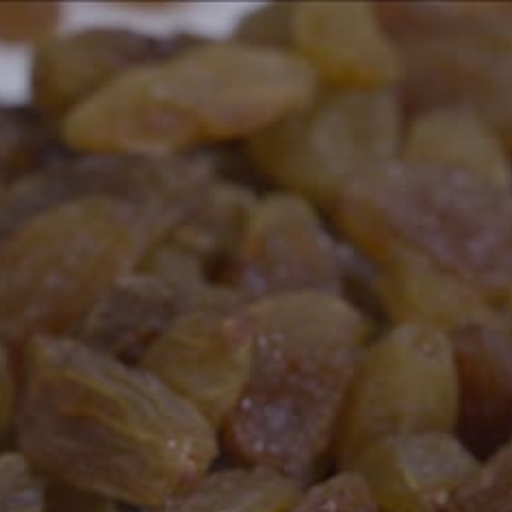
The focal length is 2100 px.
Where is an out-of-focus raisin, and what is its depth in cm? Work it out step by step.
Position in the image: (189, 100)
Endpoints: (61, 129), (313, 72)
Apparent size = sqrt((313 - 61)^2 + (129 - 72)^2) = 258 px
Real size: about 1.5 cm
Depth = focal length * real size / apparent size = 2100 * 1.5 / 258 = 12.2 cm
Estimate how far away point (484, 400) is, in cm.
10.9
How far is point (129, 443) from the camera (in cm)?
10.2
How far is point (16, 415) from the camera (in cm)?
10.7
